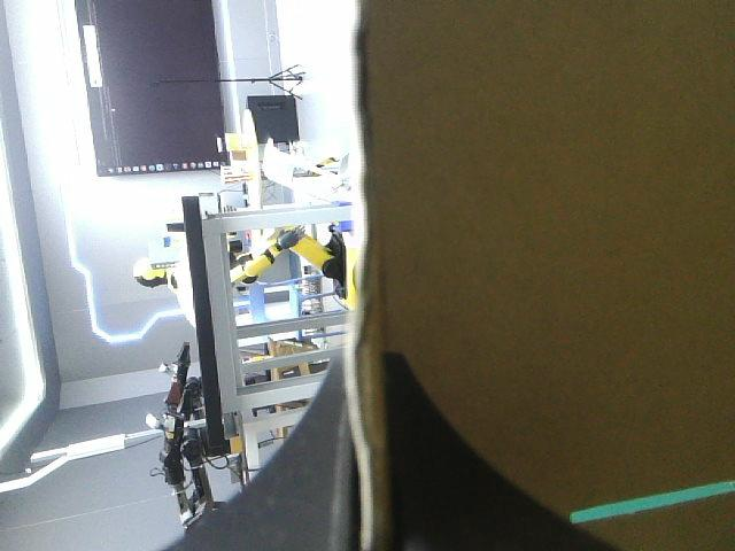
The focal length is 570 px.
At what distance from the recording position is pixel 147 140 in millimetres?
4782

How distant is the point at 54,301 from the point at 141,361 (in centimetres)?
87.5

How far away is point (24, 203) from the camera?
178.76 inches

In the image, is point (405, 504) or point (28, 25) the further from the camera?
point (28, 25)

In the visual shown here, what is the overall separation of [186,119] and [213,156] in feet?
1.202

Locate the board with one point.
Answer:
(551, 230)

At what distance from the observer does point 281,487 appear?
0.072 metres

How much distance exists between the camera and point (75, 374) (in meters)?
4.960

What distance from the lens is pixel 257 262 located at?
310.1 centimetres

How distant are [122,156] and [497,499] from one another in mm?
5164

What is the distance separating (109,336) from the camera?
496.9cm

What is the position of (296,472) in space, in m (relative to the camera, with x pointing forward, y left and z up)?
(0.076, 0.009, -0.030)

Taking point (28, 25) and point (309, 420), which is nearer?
point (309, 420)

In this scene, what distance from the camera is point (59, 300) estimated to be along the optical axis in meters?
4.824

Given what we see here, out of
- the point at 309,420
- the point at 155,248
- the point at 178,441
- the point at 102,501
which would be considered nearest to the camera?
the point at 309,420

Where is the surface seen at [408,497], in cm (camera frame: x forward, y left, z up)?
(6.9, -0.5, -3.0)

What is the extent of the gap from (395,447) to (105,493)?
4.529 meters

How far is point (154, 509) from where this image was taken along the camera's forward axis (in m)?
3.780
